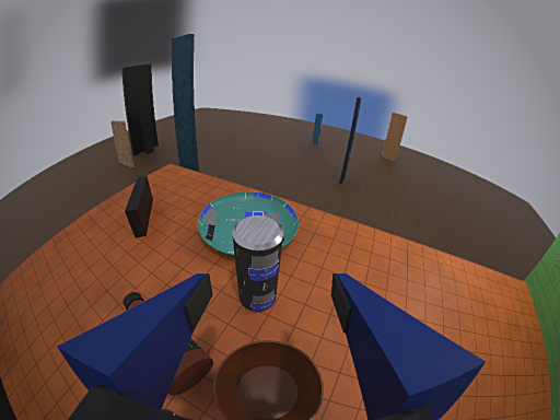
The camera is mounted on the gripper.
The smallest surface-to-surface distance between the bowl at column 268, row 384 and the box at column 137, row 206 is 29.5 cm.
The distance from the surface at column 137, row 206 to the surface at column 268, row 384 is 35.6 cm.
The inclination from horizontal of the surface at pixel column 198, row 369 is 90°.
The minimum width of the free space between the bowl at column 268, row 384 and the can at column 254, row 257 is 5.9 cm.
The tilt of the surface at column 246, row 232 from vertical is 90°.
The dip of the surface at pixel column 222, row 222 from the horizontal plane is 0°.
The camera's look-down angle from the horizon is 36°.
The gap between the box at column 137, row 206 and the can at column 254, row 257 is 22.8 cm.
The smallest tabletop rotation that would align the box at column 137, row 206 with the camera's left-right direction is 69°.
